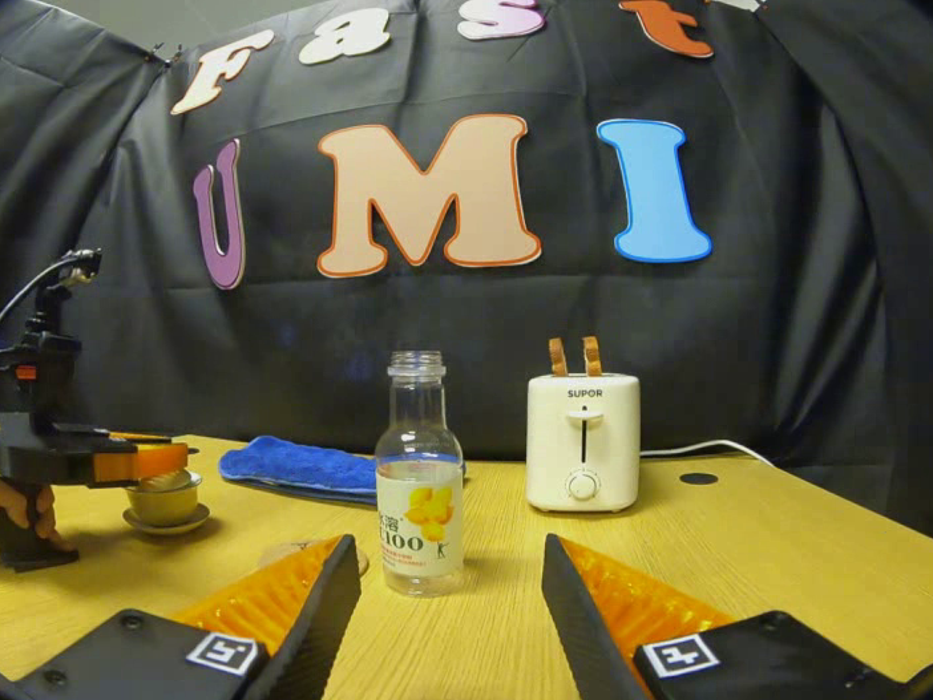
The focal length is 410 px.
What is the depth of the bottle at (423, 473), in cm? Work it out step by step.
True span: about 5.8 cm
Edges: (376, 473), (463, 473)
Span in the image = 463 - 376 = 87 px
Distance = focal length * true span / span in the image = 410 * 5.8 / 87 = 27.3 cm
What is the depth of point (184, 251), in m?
0.62
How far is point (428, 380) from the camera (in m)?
0.27
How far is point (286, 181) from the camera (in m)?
0.60
